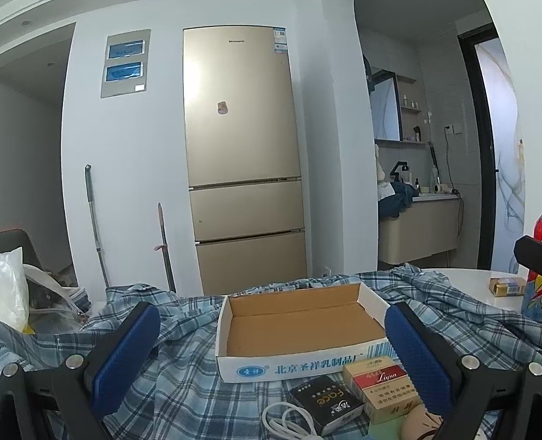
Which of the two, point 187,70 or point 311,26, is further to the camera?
point 311,26

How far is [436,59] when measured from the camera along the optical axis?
1.754m

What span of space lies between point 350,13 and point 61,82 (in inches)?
123.10

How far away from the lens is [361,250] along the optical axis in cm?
149.8

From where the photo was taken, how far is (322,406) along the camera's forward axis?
8.11 inches

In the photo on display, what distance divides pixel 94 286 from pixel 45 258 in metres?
1.683

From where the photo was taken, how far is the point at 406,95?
1.934 meters

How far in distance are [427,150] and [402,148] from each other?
320 millimetres

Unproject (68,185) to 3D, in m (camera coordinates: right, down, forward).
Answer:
(-1.339, -0.239, 1.421)

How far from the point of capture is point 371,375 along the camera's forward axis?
233mm

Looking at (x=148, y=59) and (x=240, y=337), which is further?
(x=148, y=59)

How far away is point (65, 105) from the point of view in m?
1.339

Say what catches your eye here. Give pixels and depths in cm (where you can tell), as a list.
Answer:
- black box [326,404]: 20.8 cm
- empty cardboard tray [300,329]: 39.0 cm
- plastic bag [2,294]
- blue plaid shirt [194,373]: 28.3 cm
- white cable [295,426]
- red cigarette pack [379,386]: 21.2 cm

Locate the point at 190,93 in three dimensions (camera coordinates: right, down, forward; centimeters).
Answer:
(-36.8, -58.0, 110.1)

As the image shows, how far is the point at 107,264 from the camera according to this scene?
1540 mm

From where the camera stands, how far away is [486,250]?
1607 millimetres

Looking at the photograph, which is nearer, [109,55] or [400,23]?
[109,55]

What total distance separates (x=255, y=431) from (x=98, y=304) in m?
0.464
